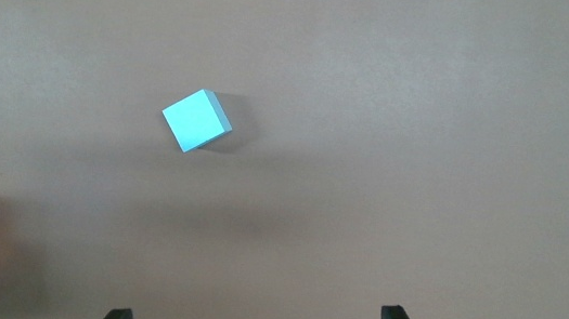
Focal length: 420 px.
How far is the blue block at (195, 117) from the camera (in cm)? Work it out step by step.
True span ≈ 6.0 cm
Edge pixels: (185, 97), (208, 140)
Apparent span = √((208 - 185)² + (140 - 97)²) = 49 px
Depth = focal length × true span / apparent span = 420 × 6.0 / 49 = 51.4 cm
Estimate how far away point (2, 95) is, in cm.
59.5
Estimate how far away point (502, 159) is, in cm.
55.9
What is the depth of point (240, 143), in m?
0.58
